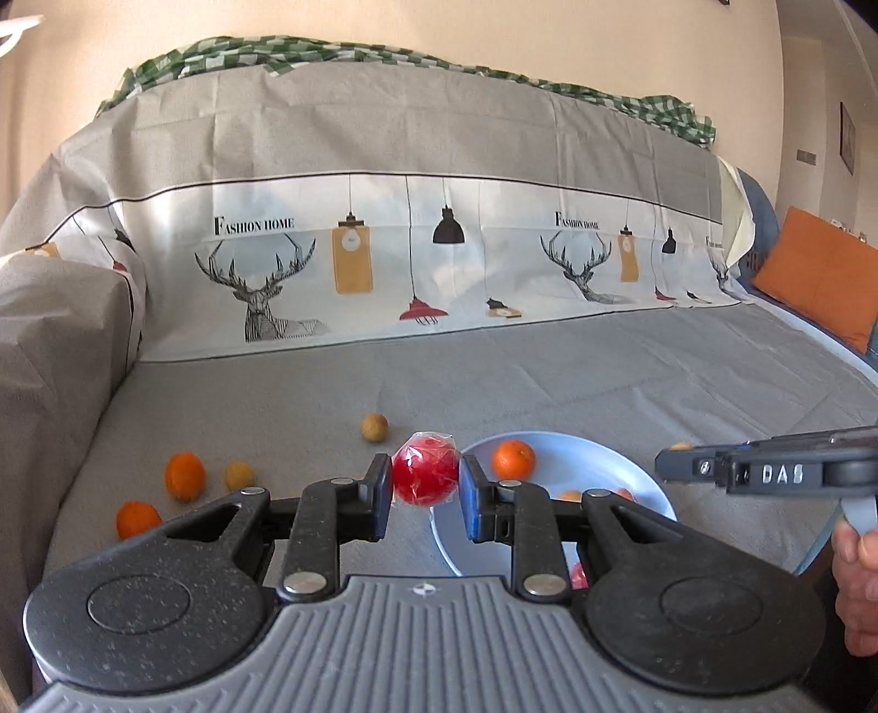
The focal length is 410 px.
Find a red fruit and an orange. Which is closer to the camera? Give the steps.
Red fruit: at (425, 464), depth ≈ 13.8 cm
Orange: at (184, 471), depth ≈ 28.2 cm
Comparison: 13.8 < 28.2
Closer: red fruit
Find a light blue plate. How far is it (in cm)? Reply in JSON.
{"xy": [568, 461], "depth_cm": 35.7}
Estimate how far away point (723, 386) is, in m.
0.52
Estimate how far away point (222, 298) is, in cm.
57.2
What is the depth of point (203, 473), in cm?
29.9
